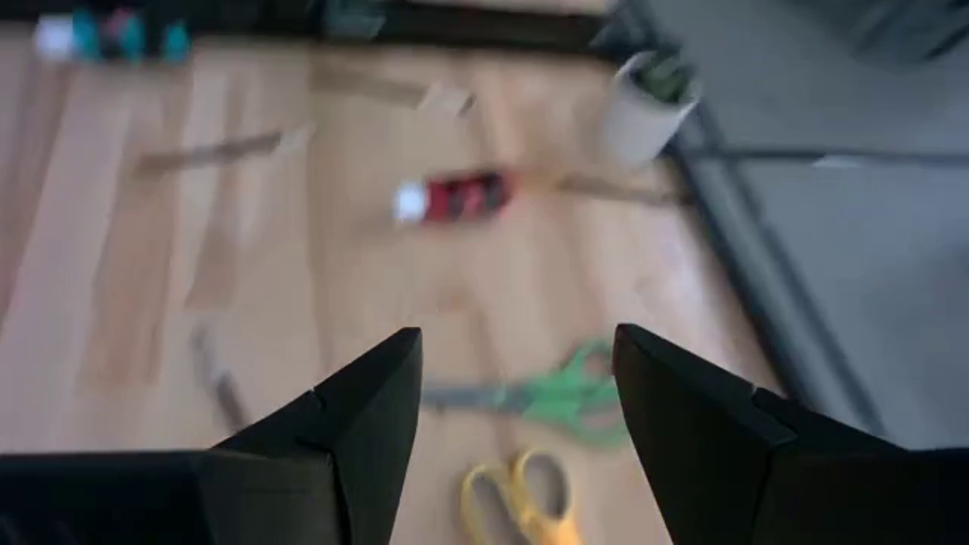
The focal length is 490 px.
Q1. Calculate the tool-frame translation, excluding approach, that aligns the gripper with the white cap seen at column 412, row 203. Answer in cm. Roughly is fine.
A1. left: 7 cm; down: 3 cm

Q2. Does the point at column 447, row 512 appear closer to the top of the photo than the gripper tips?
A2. no

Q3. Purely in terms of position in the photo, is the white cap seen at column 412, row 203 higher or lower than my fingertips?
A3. higher

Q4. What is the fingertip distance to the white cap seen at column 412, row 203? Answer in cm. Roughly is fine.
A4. 29 cm

